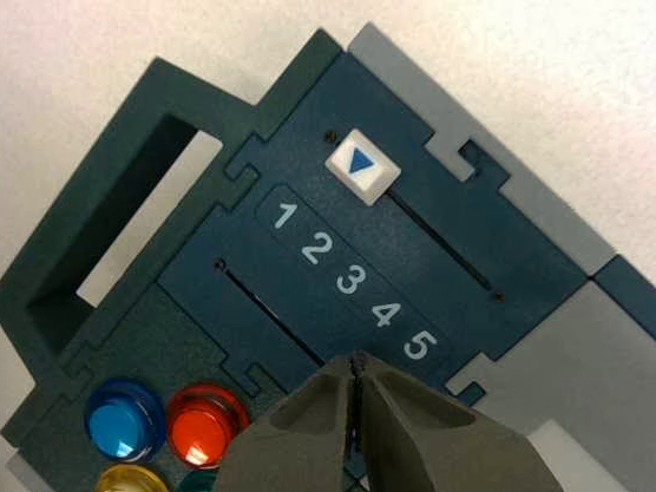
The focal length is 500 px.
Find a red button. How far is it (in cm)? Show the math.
Location: (205, 412)
Endpoints: (177, 455), (226, 390)
Size in the image = sqrt((226 - 177)^2 + (455 - 390)^2) = 81 px
Actual size ≈ 2.8 cm
Depth = focal length * actual size / size in the image = 500 * 2.8 / 81 = 17.3 cm
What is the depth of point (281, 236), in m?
0.163
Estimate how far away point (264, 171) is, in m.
0.161
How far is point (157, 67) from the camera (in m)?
0.164
